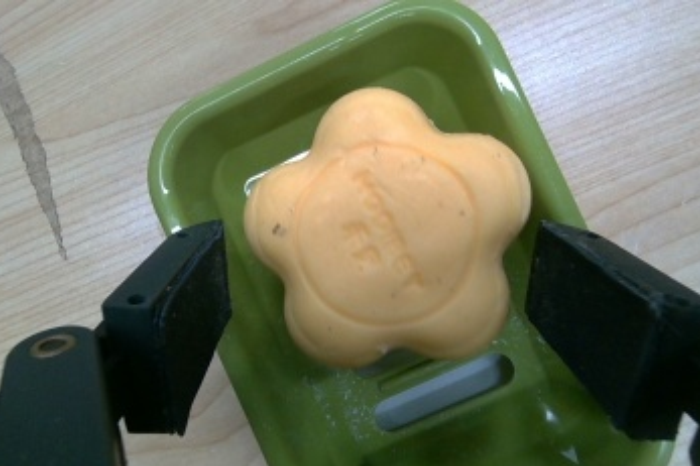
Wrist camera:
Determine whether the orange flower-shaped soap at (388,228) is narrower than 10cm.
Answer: Yes
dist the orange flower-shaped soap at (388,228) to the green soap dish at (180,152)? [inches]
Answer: 2.4
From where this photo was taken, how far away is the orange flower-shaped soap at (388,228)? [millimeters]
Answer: 78
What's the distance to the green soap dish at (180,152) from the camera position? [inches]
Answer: 4.4
